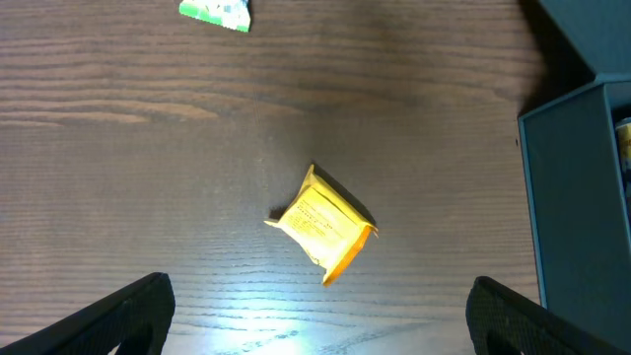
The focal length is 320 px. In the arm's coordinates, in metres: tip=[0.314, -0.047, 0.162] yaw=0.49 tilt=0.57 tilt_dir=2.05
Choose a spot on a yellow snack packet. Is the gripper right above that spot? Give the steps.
Yellow snack packet: at (324, 226)
Where the gripper would land: (314, 244)
Error right in the picture ≈ 0.008 m
Error up in the picture ≈ 0.014 m
Picture right, in the arm's axes = (cos(yaw), sin(yaw)) = (cos(0.49), sin(0.49)) = (0.882, 0.471)
Picture up, in the arm's axes = (-sin(yaw), cos(yaw)) = (-0.471, 0.882)
Move = error right × picture right + error up × picture up = 0.008 × (0.882, 0.471) + 0.014 × (-0.471, 0.882) = (0.000, 0.016) m
New position = tip + move = (0.314, -0.047) + (0.000, 0.016) = (0.314, -0.031) m
Distance to move = √(0.000² + 0.016²) = 0.016 m
Lined up (within 0.02 m)? 0.016 < 0.02, so yes
